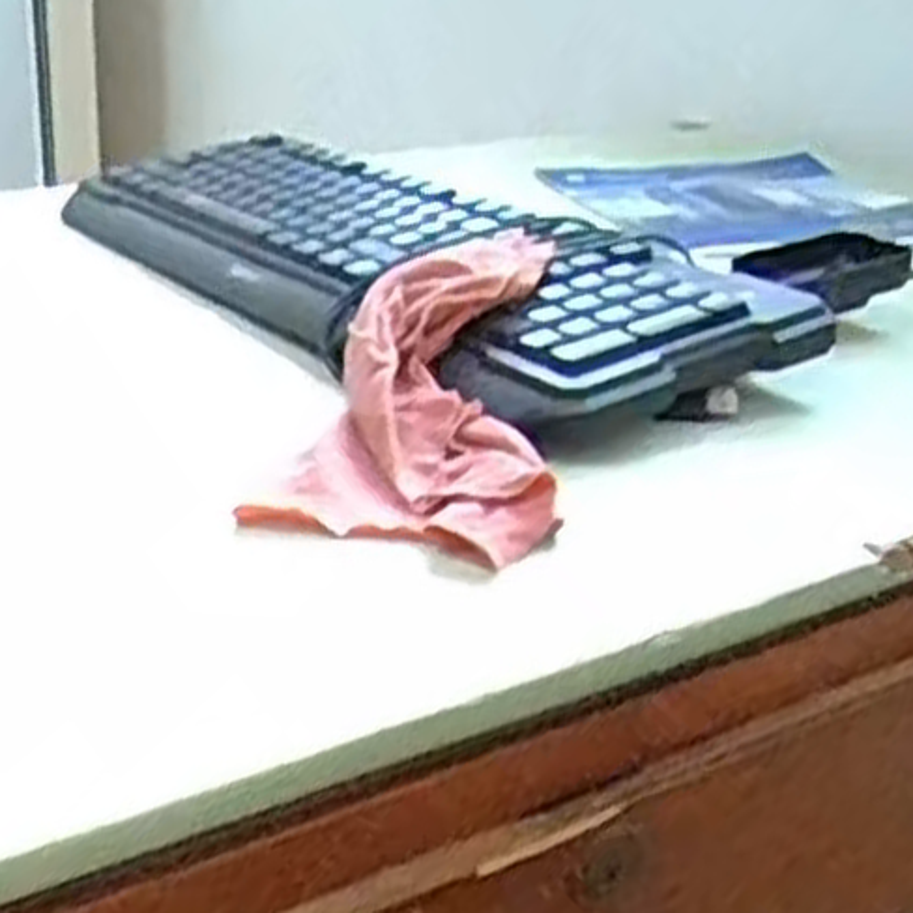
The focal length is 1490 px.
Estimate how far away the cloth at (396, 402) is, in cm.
56.3
